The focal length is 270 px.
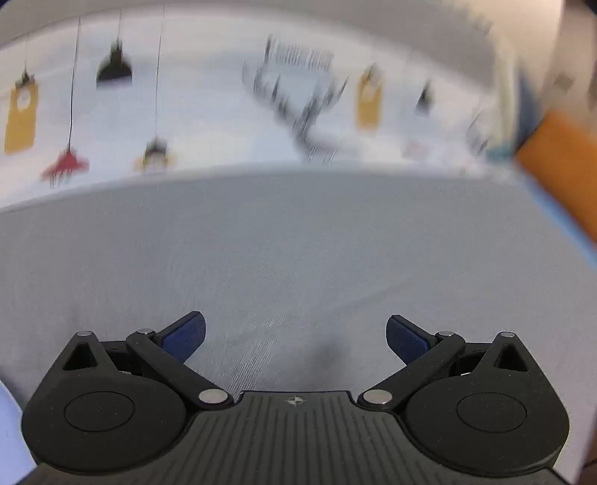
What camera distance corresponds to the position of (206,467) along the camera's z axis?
36 mm

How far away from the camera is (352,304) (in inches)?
9.93

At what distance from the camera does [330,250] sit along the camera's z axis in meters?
0.30

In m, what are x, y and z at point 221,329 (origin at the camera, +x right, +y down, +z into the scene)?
(-0.059, 0.064, 0.215)

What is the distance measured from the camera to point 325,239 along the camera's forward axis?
313 mm

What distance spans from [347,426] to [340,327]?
189 millimetres

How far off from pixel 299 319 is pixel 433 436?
7.72 inches

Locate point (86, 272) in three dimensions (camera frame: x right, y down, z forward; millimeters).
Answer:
(-213, 23, 228)

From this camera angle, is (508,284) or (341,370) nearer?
(341,370)

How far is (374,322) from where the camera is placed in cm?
23.9

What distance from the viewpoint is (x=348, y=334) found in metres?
0.23

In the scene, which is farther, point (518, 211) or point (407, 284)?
point (518, 211)

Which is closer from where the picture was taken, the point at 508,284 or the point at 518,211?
the point at 508,284

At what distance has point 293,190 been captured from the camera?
1.231ft

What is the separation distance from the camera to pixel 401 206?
1.273 feet

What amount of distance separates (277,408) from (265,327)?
0.566ft

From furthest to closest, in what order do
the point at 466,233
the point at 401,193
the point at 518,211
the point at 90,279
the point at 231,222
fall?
the point at 518,211, the point at 401,193, the point at 466,233, the point at 231,222, the point at 90,279

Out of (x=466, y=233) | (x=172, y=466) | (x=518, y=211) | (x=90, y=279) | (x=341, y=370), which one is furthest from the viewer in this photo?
(x=518, y=211)

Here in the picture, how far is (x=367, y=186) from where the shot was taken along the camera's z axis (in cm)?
41.2

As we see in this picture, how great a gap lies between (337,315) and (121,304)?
0.636 ft

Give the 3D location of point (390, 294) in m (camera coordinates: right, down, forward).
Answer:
(0.094, 0.044, 0.265)

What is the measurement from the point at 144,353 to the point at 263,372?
5.35 inches

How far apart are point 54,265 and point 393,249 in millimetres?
393
